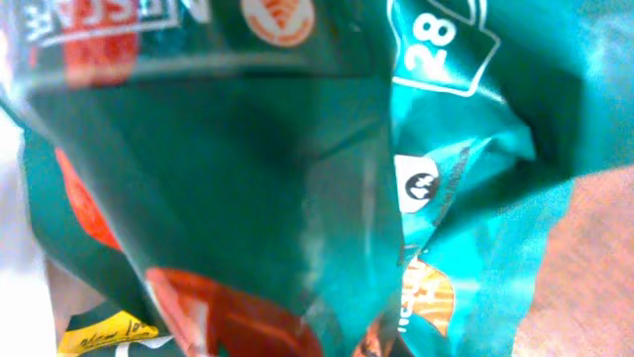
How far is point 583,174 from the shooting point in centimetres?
10.6

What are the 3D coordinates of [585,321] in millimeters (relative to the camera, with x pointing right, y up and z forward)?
(105, -55, 122)

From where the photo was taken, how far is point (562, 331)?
127 mm

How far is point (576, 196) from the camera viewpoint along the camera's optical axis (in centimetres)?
10.9

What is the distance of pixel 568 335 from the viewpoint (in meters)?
0.127

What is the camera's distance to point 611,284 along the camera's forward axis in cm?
11.5

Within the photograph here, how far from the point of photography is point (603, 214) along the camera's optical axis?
0.108 metres

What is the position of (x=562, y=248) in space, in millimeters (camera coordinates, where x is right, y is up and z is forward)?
(91, -26, 117)

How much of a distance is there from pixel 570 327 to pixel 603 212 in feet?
0.165

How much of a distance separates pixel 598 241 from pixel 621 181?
2.3cm

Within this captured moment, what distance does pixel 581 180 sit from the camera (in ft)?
0.352

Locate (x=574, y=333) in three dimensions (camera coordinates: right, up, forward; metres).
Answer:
(0.102, -0.061, 0.125)

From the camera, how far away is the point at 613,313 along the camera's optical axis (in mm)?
118

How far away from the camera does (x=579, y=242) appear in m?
0.114
